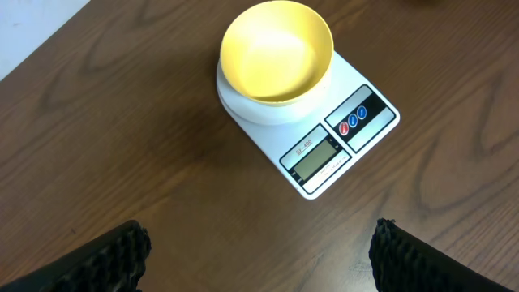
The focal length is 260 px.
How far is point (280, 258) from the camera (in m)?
0.311
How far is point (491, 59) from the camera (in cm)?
32.3
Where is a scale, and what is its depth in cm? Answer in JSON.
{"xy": [314, 135], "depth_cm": 31.4}
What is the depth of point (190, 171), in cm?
35.0
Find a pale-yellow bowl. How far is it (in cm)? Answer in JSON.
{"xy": [276, 52], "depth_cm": 31.8}
